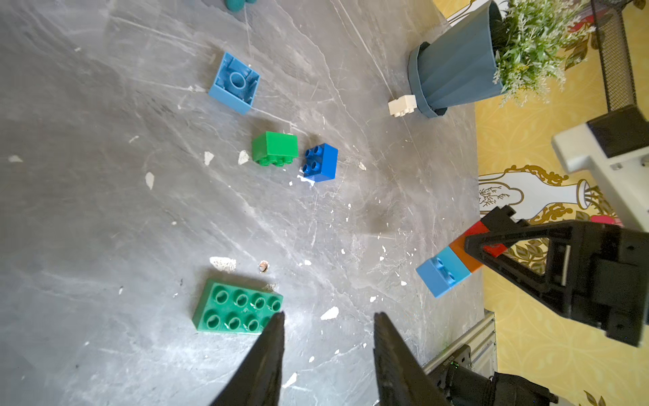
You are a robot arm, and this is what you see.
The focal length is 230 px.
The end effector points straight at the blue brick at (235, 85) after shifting 0.079 m to the left and 0.080 m up.
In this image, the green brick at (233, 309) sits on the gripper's left.
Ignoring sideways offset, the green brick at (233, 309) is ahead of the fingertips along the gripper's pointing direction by 0.059 m.
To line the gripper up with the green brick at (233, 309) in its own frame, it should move 0.073 m to the left and 0.066 m down.
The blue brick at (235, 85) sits 0.197 m from the camera.
